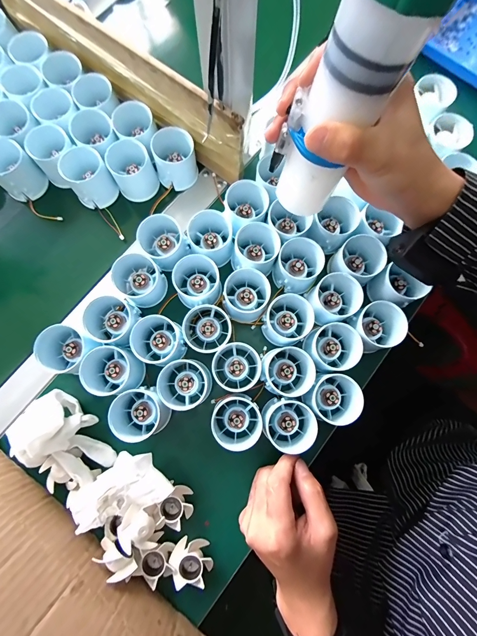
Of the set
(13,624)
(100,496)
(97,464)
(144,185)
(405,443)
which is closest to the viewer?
(13,624)

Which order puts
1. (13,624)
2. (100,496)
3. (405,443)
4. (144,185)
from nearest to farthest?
(13,624)
(100,496)
(144,185)
(405,443)

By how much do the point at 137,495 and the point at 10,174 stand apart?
40.9 cm

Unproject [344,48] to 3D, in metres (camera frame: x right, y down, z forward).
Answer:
(0.062, -0.157, 0.174)

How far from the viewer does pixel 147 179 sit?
396 mm

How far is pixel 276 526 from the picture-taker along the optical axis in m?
0.263

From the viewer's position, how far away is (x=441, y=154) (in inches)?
14.86

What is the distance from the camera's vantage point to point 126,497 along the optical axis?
0.306 metres

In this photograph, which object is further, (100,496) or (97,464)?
(97,464)

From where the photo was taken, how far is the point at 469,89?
45.8 centimetres

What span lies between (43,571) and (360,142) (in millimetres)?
421

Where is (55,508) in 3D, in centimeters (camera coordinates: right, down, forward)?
(-19.2, 20.0, 31.3)

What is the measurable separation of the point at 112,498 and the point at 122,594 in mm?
83

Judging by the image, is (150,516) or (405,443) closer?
(150,516)

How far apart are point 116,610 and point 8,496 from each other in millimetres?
146

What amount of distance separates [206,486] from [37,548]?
0.534 feet

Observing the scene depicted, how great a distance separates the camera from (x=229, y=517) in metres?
0.341

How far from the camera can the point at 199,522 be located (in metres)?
0.329

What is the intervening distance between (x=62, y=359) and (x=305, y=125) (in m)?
0.341

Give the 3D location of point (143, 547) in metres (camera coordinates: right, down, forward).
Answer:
(-0.097, 0.234, 0.305)

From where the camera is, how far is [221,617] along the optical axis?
99.4 cm

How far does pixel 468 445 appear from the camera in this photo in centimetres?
47.9
